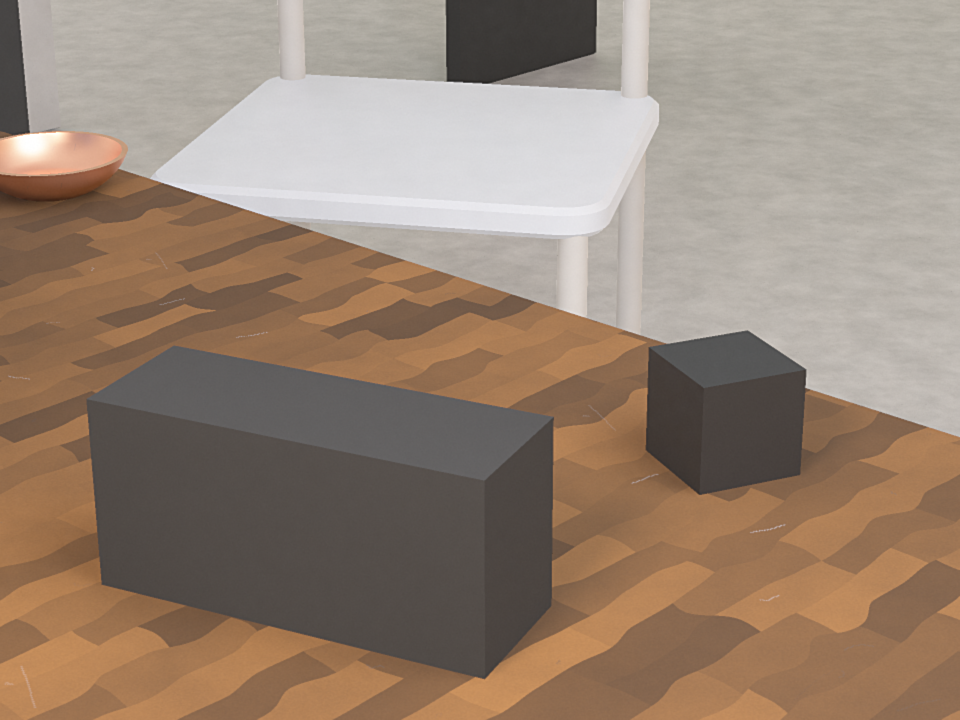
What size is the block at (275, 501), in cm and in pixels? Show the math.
Actual size ≈ 14.3 cm
Edges: (92, 467), (551, 554)
Size in the image = √((551 − 92)² + (554 − 467)²) = 467 px
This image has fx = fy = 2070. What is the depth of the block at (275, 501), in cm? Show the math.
Distance from the camera = focal length × actual size ÷ size in the image = 2070 × 14.3 ÷ 467 = 63.4 cm
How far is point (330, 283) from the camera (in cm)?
90.3
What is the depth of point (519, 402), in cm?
78.2
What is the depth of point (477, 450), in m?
0.59
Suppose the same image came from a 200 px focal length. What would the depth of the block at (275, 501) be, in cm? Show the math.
Distance from the camera = focal length × actual size ÷ size in the image = 200 × 14.3 ÷ 467 = 6.1 cm
